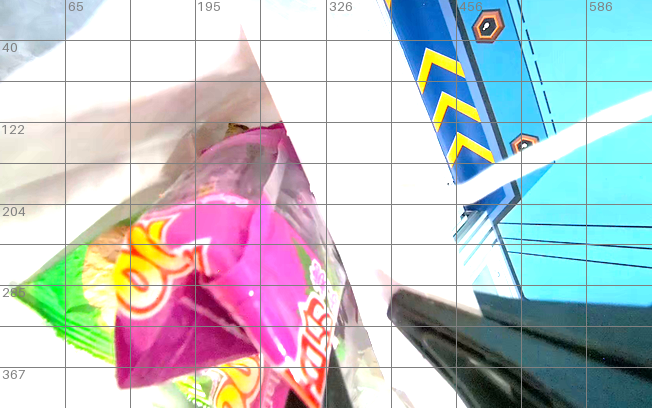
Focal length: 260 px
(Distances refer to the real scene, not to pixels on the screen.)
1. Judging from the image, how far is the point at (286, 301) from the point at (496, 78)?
52.7 cm.
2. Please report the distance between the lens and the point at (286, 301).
6.8 cm.
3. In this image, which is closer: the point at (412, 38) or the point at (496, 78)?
The point at (496, 78).
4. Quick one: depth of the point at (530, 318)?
7.7 cm.
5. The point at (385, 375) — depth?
13.7 cm.
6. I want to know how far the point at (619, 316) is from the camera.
7.2 cm.
